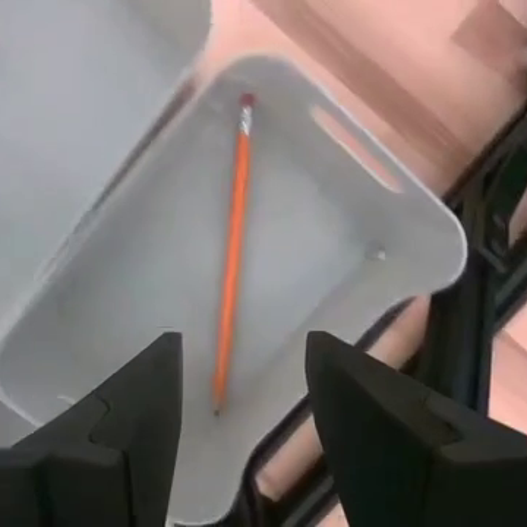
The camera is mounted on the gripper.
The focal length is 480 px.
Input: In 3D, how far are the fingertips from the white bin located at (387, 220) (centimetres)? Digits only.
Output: 18.9
